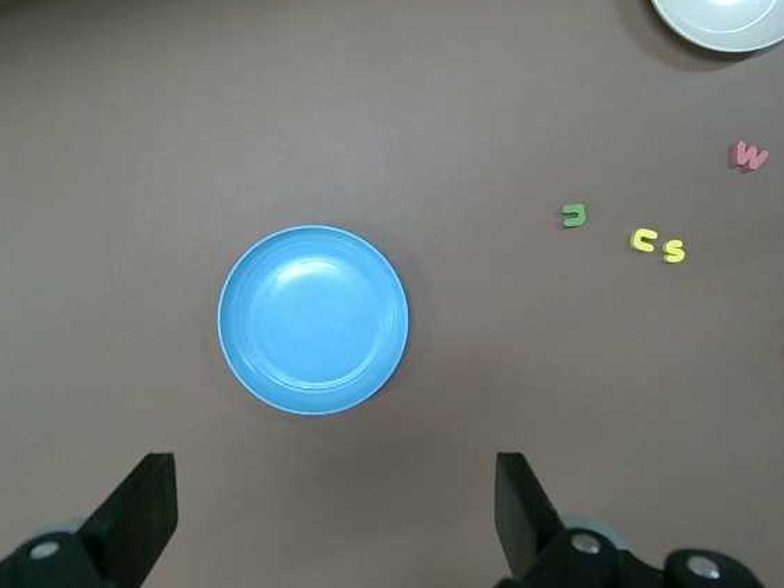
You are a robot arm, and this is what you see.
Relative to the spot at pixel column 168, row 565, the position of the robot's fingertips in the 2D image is higher.
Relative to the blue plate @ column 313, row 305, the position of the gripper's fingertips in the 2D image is lower.
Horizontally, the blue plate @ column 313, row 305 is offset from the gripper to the left.
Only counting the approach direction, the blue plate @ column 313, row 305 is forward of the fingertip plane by 41.5 cm.
